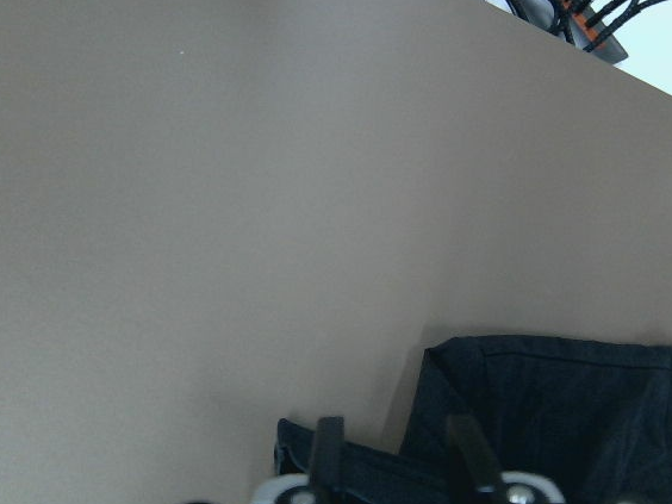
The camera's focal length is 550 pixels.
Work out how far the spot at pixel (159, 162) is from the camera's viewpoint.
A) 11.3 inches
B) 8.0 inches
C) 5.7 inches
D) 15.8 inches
A) 11.3 inches
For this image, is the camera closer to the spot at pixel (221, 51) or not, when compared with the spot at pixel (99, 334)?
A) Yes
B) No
B) No
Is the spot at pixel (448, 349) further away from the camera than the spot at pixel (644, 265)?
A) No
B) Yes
A) No
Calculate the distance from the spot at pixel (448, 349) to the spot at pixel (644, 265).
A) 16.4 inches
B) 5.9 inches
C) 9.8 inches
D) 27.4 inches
B) 5.9 inches
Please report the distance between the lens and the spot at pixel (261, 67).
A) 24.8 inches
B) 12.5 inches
B) 12.5 inches
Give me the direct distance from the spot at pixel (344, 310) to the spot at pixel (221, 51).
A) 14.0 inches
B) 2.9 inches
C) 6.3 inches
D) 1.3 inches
C) 6.3 inches
